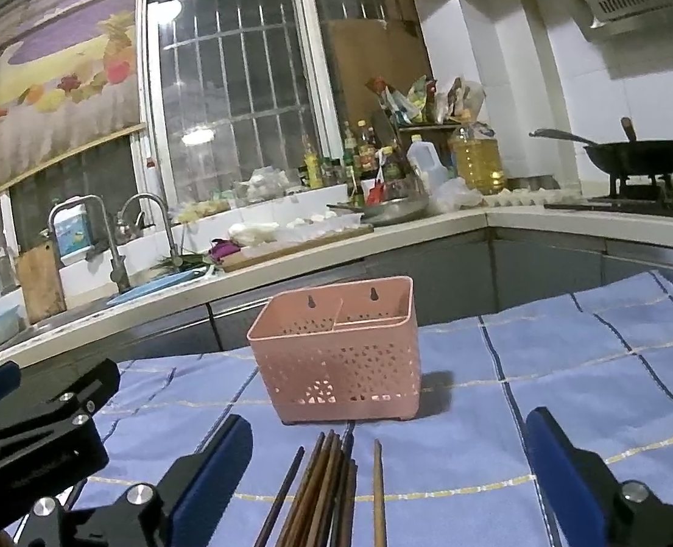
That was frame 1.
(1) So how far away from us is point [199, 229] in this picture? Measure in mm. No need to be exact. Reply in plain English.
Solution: Point [199, 229] sits about 1277 millimeters away.
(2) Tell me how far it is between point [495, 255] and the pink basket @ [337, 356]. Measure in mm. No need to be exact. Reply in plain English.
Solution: Straight line: 785 millimeters.
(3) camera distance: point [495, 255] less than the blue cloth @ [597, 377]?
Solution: no
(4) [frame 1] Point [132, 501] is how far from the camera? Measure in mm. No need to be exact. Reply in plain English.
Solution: Looks like 65 millimeters.
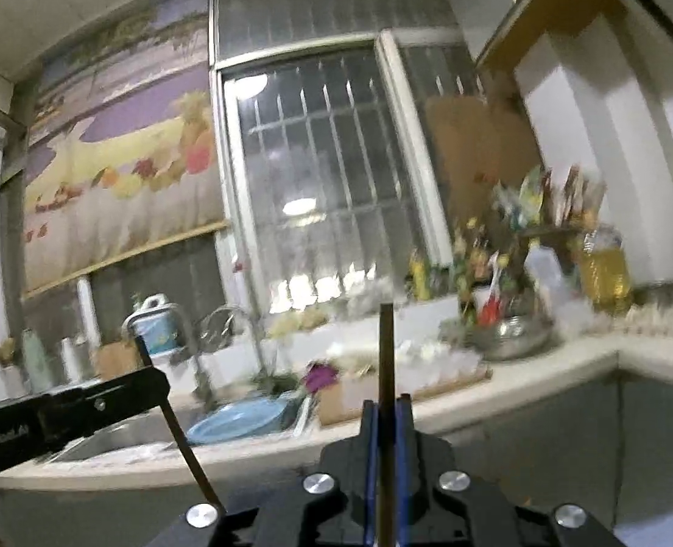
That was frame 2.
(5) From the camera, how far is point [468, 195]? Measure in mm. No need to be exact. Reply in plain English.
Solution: 1315 millimeters, roughly.
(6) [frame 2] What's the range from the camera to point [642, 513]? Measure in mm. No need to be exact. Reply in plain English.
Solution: 539 millimeters, roughly.
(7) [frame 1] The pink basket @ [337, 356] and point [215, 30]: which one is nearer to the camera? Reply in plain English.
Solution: The pink basket @ [337, 356], by the look of it.
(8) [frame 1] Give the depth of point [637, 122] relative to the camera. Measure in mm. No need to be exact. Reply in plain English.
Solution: It's about 842 millimeters away.
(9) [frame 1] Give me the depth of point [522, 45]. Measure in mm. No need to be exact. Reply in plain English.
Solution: Close to 1099 millimeters.
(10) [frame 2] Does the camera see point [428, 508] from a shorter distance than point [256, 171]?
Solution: yes
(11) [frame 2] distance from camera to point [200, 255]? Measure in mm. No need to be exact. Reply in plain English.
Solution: Approximately 1345 millimeters.
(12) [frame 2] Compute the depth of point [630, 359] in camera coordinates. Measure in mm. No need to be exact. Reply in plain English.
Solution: I'd estimate 622 millimeters.
